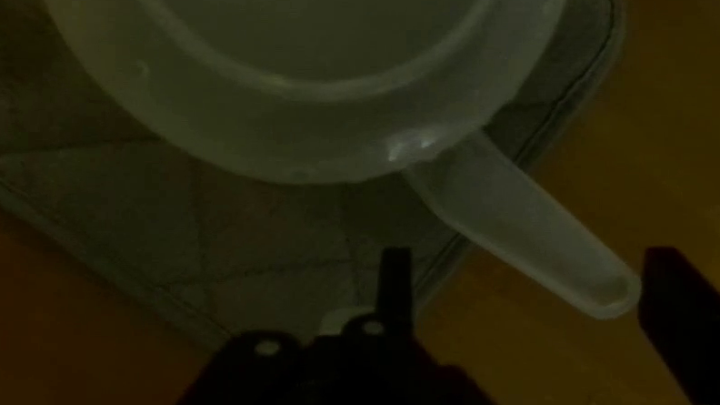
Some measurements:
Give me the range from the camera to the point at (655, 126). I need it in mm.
265 mm.
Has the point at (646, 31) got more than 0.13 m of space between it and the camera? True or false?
True.
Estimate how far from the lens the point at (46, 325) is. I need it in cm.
25.0 cm.
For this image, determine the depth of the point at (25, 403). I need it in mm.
253 mm.
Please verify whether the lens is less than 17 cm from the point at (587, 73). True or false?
False.
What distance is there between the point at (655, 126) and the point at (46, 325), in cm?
24.6 cm.
